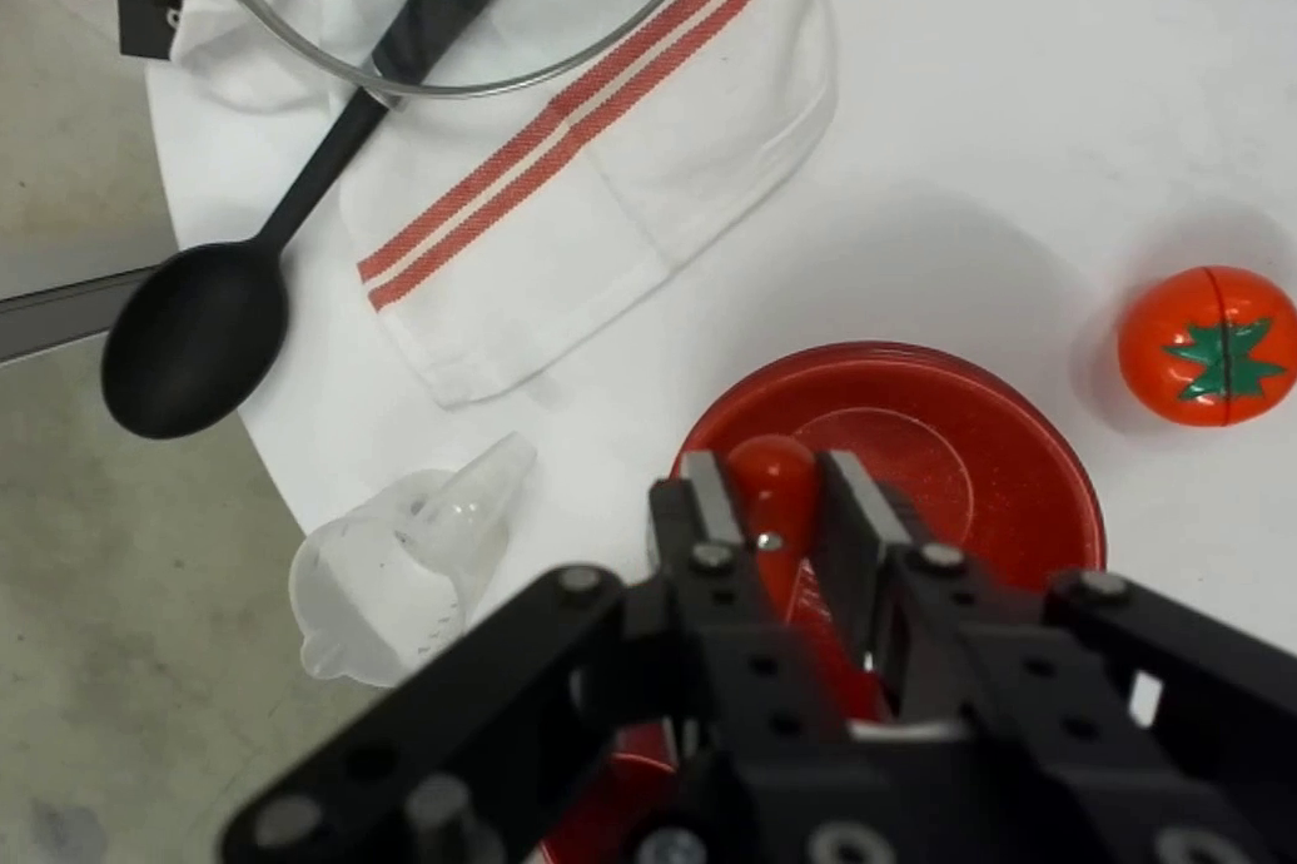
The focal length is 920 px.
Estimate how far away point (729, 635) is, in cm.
10.4
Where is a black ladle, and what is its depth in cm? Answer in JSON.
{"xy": [198, 338], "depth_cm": 45.6}
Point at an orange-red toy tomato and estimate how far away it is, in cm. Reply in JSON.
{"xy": [1213, 351], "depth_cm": 33.0}
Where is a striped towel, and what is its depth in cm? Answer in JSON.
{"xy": [548, 249], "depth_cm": 42.8}
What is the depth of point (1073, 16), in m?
0.347
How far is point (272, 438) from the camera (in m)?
0.513
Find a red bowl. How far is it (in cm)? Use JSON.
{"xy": [1032, 514], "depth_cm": 36.4}
